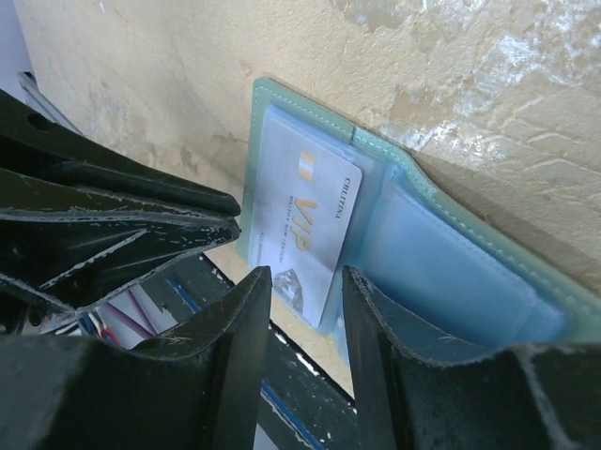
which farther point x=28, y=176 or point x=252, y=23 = point x=252, y=23
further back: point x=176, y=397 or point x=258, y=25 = point x=258, y=25
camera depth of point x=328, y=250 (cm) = 15.4
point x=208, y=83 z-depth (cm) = 19.6
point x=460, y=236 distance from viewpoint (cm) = 11.0
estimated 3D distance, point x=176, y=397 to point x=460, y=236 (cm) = 8.9
